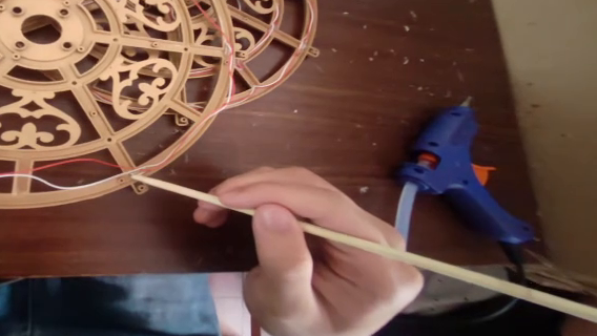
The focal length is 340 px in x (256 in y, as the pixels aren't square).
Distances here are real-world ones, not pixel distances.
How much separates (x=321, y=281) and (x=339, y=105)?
0.579 feet

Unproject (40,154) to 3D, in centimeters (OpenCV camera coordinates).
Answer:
(-12.7, -0.1, 15.2)

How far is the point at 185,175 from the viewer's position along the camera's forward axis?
0.226m

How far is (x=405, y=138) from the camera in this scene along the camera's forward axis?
0.358 metres

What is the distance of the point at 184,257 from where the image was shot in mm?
303

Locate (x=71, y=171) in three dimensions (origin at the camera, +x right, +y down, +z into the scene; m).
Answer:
(-0.126, 0.012, 0.182)

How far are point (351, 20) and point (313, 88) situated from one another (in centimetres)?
9.8

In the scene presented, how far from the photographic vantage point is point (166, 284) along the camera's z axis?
0.382m

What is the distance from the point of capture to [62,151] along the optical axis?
0.161 m

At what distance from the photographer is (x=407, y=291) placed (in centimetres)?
19.8

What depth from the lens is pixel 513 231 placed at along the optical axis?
1.281 feet

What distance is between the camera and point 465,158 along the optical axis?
0.364 meters

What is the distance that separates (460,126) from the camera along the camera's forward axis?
36.8cm

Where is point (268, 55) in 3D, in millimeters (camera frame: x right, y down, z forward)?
(-15, -114, 278)
